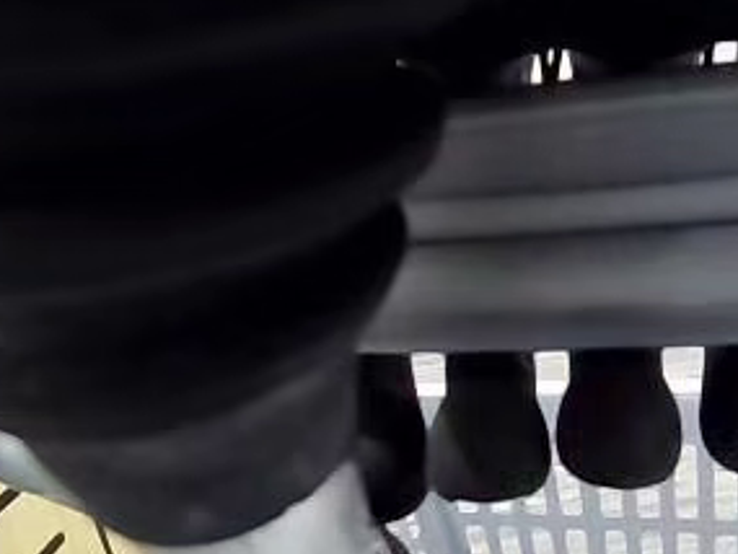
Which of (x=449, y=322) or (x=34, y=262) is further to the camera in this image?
(x=449, y=322)

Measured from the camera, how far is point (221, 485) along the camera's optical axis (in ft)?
0.20

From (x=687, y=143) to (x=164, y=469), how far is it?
0.05 metres

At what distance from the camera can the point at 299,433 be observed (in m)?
0.06

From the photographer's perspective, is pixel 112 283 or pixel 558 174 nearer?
pixel 112 283

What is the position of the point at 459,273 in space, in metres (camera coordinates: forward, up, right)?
(0.078, 0.000, 0.009)

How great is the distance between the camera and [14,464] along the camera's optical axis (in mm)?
109

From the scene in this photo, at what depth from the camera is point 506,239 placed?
7.7 centimetres

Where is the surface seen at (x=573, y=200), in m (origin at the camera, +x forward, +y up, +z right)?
(0.073, 0.007, 0.019)

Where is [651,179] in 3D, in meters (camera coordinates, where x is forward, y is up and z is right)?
(0.071, 0.009, 0.025)

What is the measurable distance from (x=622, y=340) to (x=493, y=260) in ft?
0.05

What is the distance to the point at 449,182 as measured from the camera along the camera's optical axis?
7.6cm

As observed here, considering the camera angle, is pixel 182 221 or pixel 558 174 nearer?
pixel 182 221

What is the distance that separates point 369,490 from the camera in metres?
0.09

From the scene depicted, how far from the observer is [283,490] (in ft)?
0.20

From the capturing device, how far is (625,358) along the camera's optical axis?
0.10 meters

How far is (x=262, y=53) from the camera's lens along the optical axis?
4.9cm

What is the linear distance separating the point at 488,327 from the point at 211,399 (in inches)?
1.29

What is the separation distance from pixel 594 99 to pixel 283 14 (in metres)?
0.03
